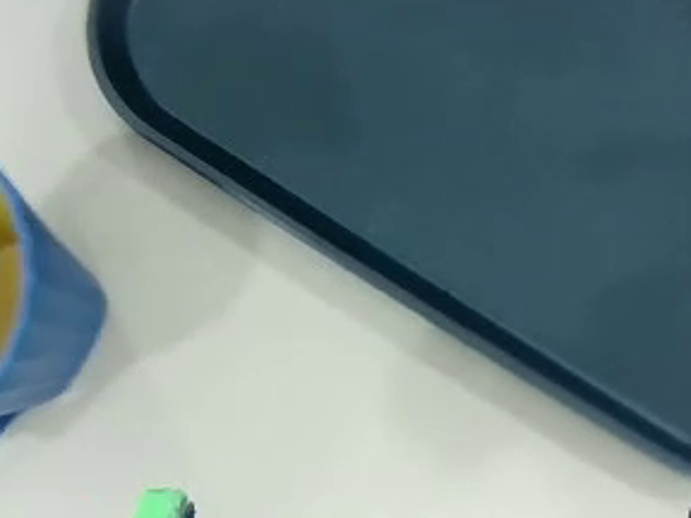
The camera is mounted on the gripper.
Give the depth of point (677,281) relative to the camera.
32.3cm.
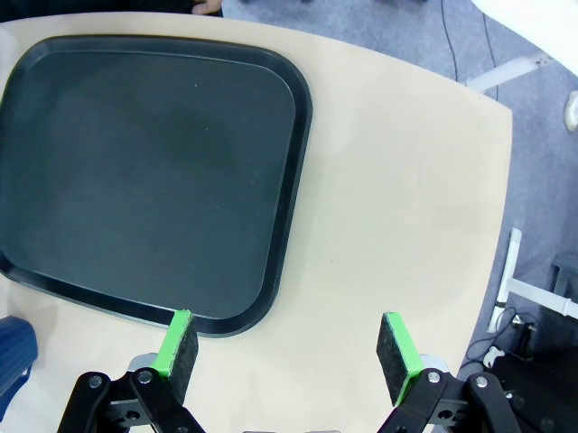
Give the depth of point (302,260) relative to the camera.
30.6cm.
